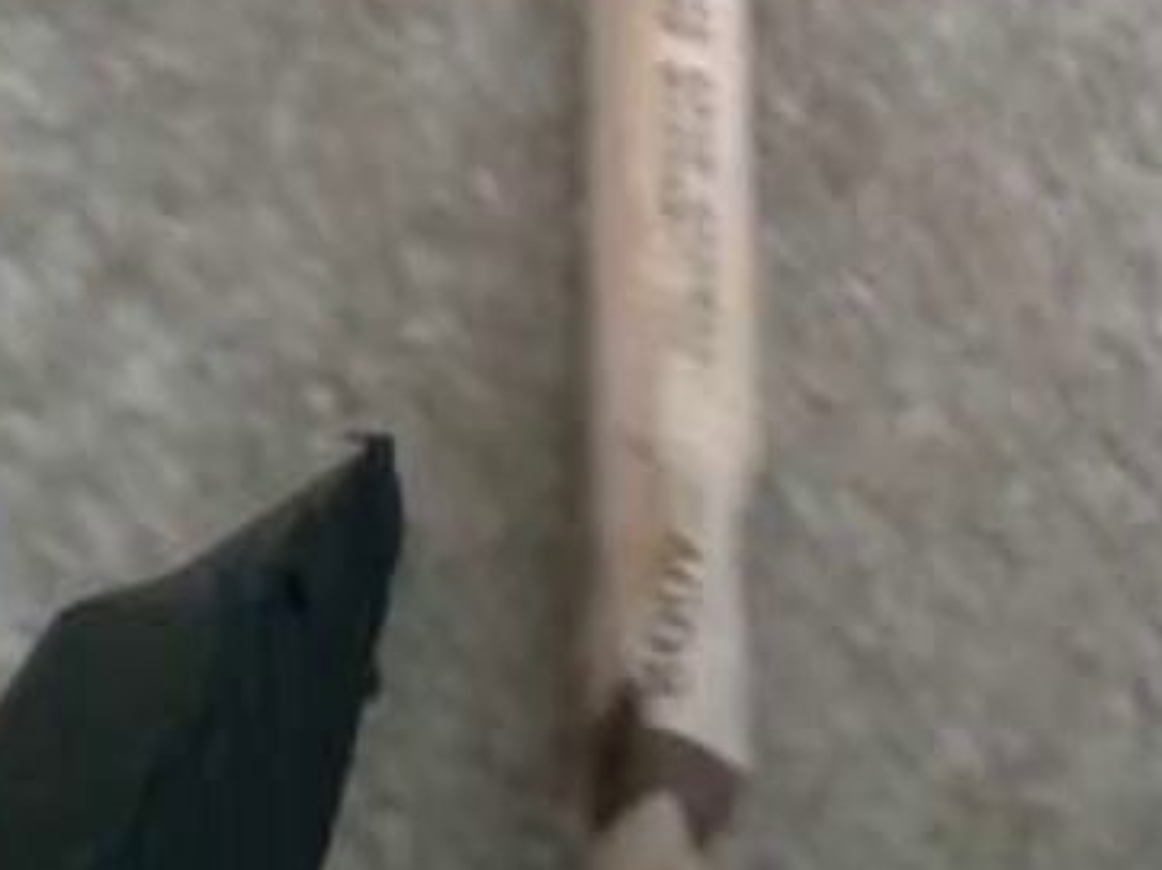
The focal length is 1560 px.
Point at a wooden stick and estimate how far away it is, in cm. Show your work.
Position in the image: (669, 200)
Endpoints: (590, 218), (751, 218)
Size in the image = 751 - 590 = 161 px
Actual size: about 1.4 cm
Depth = focal length * actual size / size in the image = 1560 * 1.4 / 161 = 13.6 cm
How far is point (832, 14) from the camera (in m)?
0.16
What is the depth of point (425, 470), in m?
0.13
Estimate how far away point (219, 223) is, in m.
0.14
